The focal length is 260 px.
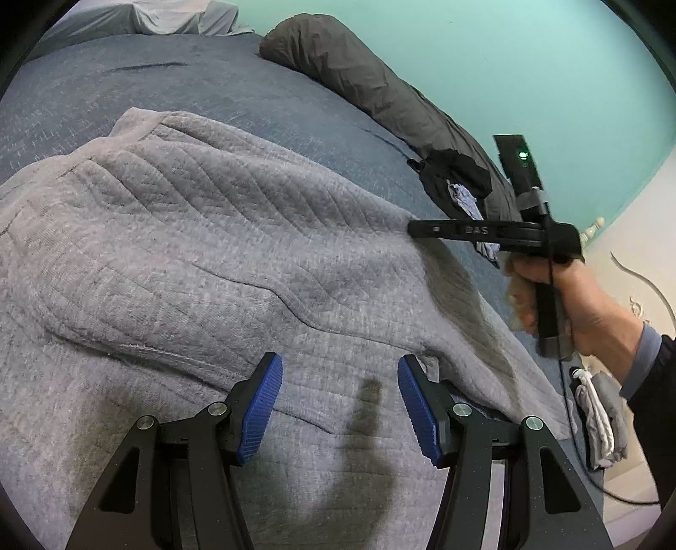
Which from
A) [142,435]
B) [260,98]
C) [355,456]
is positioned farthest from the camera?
[260,98]

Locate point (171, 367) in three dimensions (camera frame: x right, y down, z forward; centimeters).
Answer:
(-7.3, 3.4, 9.3)

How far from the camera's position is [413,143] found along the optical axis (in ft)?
2.33

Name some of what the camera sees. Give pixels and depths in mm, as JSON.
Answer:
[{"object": "grey quilted sweater", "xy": [203, 254], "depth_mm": 122}, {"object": "dark grey rolled duvet", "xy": [371, 84], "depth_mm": 611}, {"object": "blue bedspread", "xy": [211, 81], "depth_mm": 284}]

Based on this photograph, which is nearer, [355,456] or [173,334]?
[173,334]

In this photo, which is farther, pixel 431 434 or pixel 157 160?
pixel 157 160

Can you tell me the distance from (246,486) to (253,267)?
0.354 ft

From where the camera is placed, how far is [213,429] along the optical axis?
2.56 inches

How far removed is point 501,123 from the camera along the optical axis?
80.9 centimetres

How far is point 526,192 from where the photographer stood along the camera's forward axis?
0.535 feet

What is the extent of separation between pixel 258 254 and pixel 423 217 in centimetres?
34.2

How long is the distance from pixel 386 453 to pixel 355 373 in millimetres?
51

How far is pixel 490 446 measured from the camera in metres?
0.06

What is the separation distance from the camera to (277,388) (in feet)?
0.35

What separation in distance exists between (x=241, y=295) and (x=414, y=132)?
2.655 ft

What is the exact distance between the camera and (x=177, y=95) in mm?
207

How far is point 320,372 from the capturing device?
0.435ft

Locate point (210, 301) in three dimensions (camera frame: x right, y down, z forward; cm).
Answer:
(-5.9, 0.6, 10.9)
